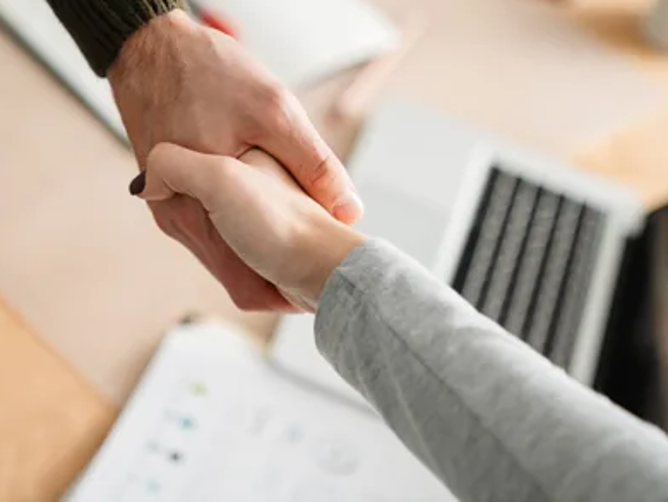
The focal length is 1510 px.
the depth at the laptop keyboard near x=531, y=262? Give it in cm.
118.7
